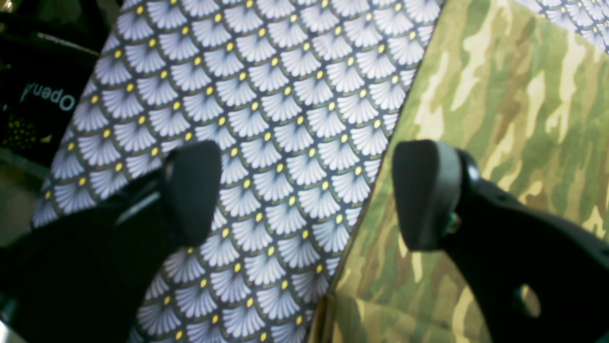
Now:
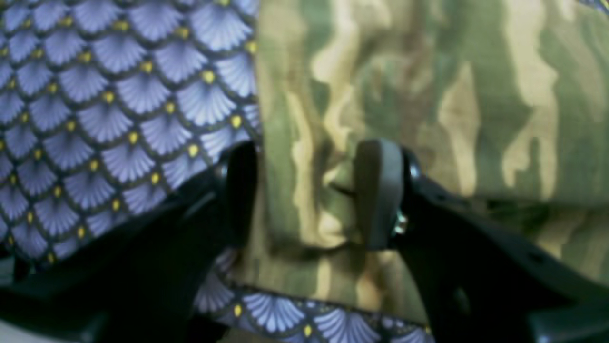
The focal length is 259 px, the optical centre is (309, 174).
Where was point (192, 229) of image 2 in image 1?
on the gripper
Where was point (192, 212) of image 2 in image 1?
on the gripper
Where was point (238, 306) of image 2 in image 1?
out of view
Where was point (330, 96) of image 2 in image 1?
out of view
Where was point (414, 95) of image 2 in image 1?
out of view
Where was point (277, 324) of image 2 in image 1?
out of view
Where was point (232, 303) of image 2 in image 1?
out of view
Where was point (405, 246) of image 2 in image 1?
on the gripper
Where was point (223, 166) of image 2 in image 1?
on the gripper
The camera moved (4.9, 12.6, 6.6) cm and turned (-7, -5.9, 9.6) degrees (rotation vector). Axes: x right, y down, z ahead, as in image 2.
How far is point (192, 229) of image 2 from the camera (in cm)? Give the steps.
Same point in image 1: it moves with the camera, so can't triangulate
Depth: about 7.3 cm
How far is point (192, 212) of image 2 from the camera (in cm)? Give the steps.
Same point in image 1: it moves with the camera, so can't triangulate
Depth: about 7.3 cm
